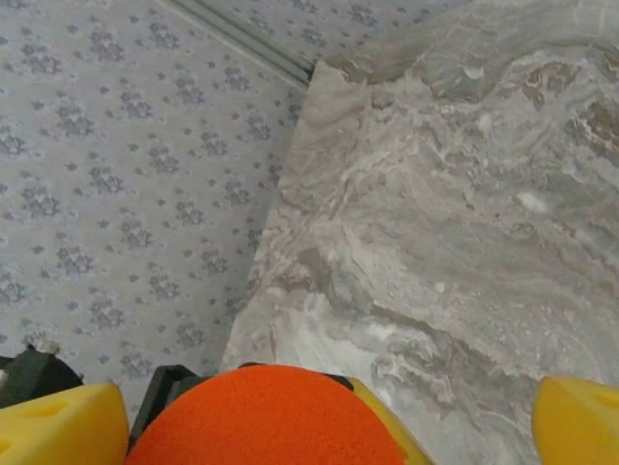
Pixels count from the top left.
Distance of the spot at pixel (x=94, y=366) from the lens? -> I'd estimate 70.8 cm.
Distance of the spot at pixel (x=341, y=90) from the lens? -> I'd estimate 74.0 cm.
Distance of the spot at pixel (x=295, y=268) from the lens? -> I'd estimate 67.7 cm.
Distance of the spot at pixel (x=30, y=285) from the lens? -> I'd estimate 66.2 cm.
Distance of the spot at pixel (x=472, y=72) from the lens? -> I'd estimate 54.1 cm.
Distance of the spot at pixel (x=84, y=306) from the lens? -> I'd estimate 69.9 cm.
